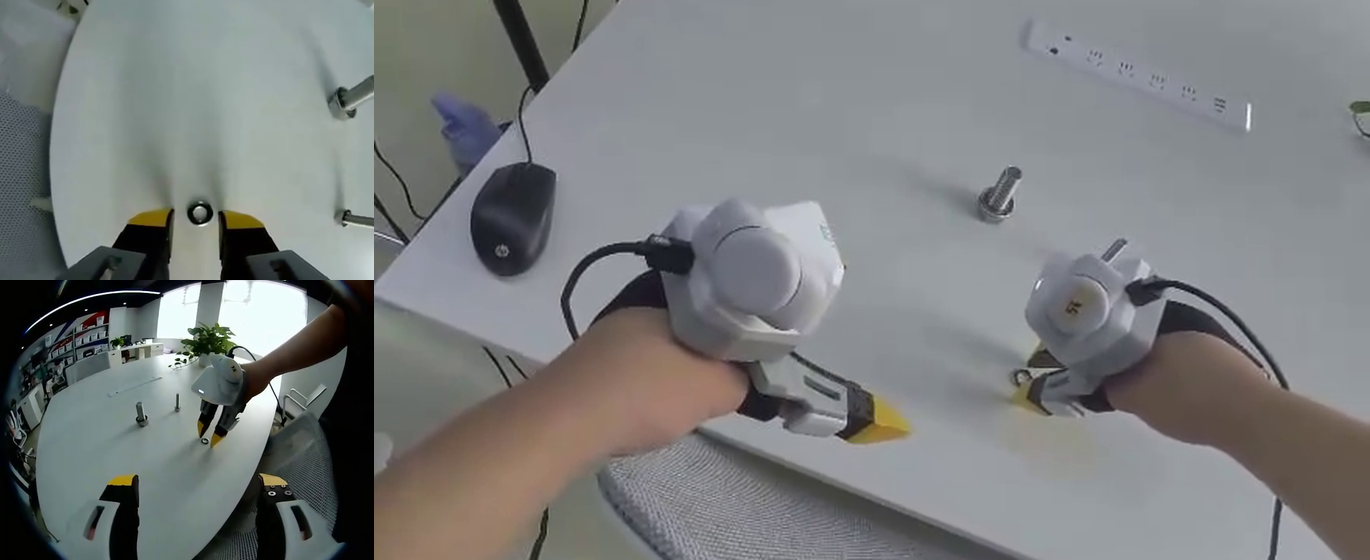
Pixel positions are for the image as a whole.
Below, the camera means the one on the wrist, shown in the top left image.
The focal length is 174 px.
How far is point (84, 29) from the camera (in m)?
0.17
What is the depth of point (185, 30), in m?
0.16
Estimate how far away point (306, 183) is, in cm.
12.3
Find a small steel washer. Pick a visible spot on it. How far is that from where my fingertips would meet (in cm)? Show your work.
Where the fingertips would meet: pixel (194, 216), depth ≈ 12.5 cm
Small steel washer: pixel (198, 214), depth ≈ 12.1 cm
Ahead = object depth - fingertip depth = 12.1 - 12.5 = -0.4 cm
Right of the fingertips ≈ 0.4 cm
Down from the fingertips ≈ -0.4 cm
Distance = sqrt(ahead^2 + right^2 + down^2) = sqrt((-0.4)^2 + 0.4^2 + (-0.4)^2) = 0.7 cm
